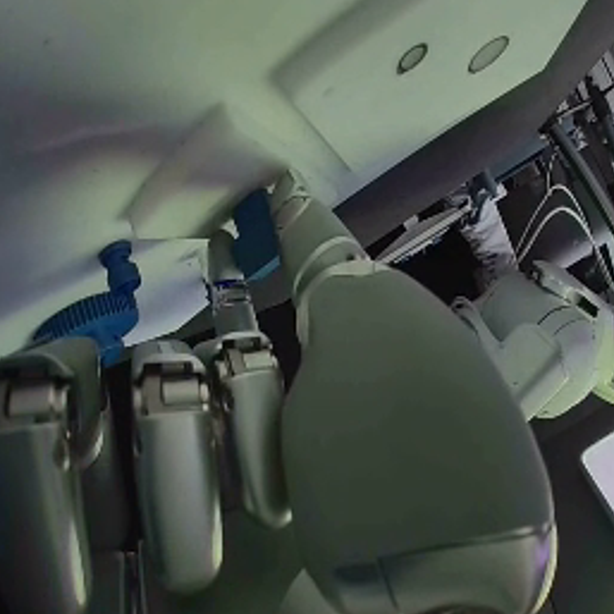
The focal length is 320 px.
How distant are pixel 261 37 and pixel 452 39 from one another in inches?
2.90

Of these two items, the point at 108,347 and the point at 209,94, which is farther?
the point at 108,347

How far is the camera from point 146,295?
0.612 ft

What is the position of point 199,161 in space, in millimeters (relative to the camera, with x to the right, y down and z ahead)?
(-34, -37, 94)

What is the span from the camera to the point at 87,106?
0.188ft

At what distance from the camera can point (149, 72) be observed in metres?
0.06

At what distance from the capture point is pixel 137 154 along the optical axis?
82 mm

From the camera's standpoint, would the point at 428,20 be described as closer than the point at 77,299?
Yes

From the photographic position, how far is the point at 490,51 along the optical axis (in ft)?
0.38

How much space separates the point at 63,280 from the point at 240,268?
77mm

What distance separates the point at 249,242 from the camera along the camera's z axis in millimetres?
131

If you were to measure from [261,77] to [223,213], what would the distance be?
5.8cm

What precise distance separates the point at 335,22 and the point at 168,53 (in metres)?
0.05

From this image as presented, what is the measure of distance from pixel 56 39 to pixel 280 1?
50 mm

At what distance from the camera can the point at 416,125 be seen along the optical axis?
0.16 meters

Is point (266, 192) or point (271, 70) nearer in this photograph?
point (271, 70)

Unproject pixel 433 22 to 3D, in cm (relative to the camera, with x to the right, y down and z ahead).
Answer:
(4.1, -7.4, 8.5)

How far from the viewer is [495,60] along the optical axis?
127mm

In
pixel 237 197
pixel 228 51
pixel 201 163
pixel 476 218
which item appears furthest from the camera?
pixel 476 218

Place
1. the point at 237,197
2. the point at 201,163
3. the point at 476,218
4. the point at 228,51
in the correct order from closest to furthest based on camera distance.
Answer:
1. the point at 228,51
2. the point at 201,163
3. the point at 237,197
4. the point at 476,218

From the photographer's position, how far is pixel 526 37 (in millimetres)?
117

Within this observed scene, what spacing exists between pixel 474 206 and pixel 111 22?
1551mm

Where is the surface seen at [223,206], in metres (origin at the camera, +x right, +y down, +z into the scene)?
(-0.035, -0.034, 0.129)
